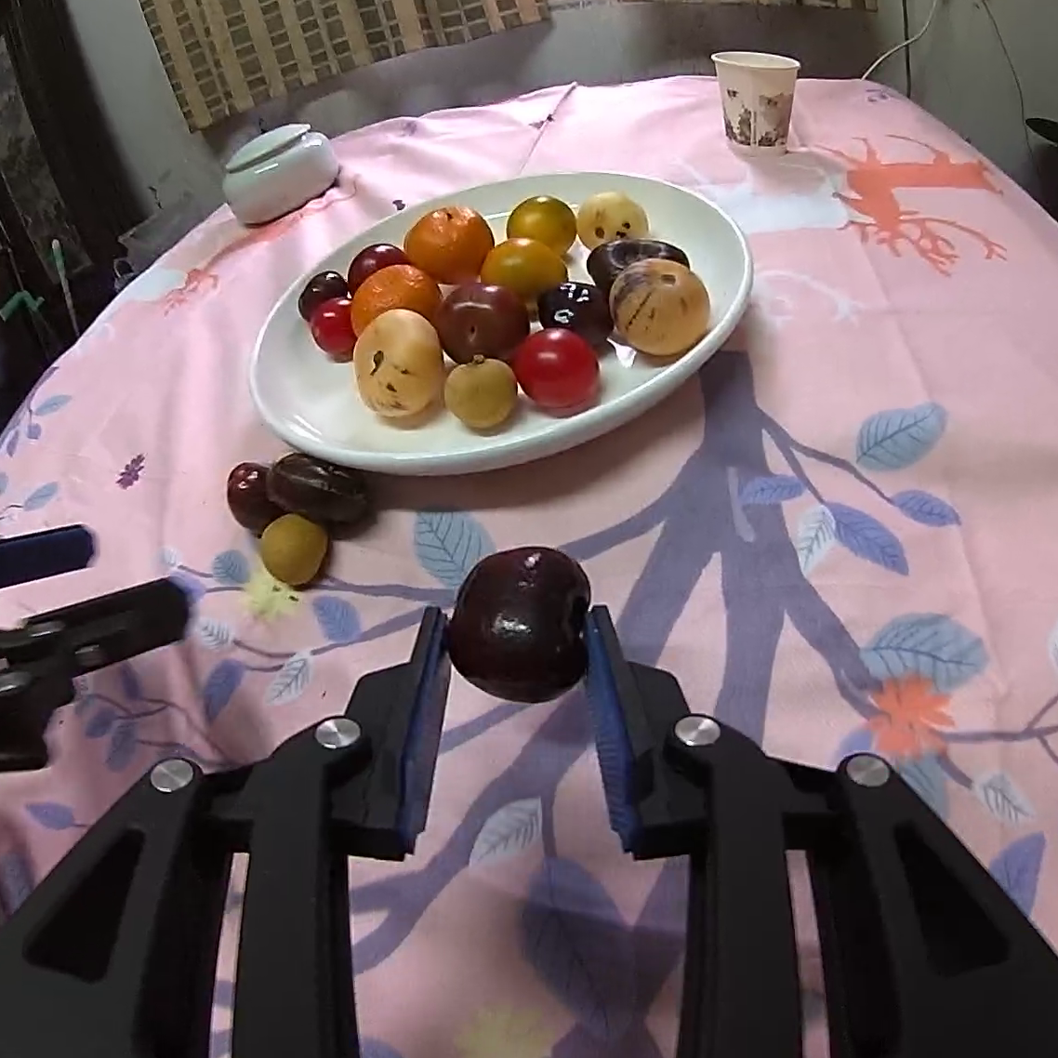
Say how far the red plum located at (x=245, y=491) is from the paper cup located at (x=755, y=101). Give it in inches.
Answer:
17.5 inches.
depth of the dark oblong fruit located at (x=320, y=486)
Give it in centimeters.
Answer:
20.4 centimeters.
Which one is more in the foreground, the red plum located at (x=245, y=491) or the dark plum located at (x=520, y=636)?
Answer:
The dark plum.
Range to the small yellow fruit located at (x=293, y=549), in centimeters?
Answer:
20.2 centimeters.
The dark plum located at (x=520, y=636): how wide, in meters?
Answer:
0.029 meters.
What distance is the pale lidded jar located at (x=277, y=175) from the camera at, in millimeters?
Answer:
519 millimeters.
